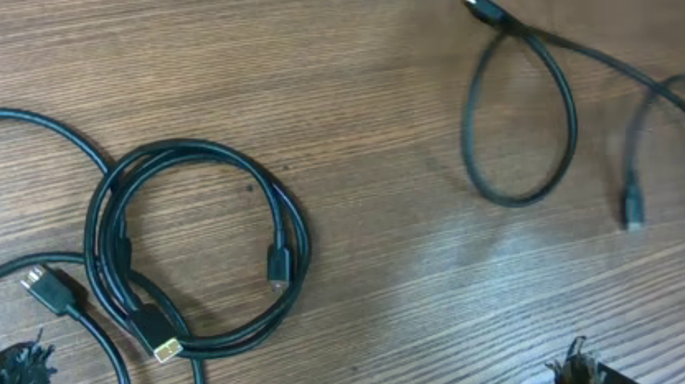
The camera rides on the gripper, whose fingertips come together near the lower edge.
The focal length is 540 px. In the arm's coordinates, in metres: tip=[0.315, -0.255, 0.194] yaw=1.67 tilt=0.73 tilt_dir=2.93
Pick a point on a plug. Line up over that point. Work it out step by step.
Plug: pixel (281, 264)
Spot straight below the gripper: (205, 337)
Error right in the picture ~ 0.038 m
Error up in the picture ~ 0.040 m
Picture right, in the arm's axes = (cos(yaw), sin(yaw)) = (cos(1.67), sin(1.67)) = (-0.099, 0.995)
Picture up, in the arm's axes = (-sin(yaw), cos(yaw)) = (-0.995, -0.099)
Move = error right * picture right + error up * picture up = 0.038 * (-0.099, 0.995) + 0.040 * (-0.995, -0.099) = (-0.044, 0.034) m
Target = tip + move = (0.315, -0.255) + (-0.044, 0.034) = (0.271, -0.221) m
Distance to move = sqrt((-0.044)**2 + 0.034**2) = 0.056 m
Lined up to begin with (within 0.02 m)? 0.056 >= 0.02, so no
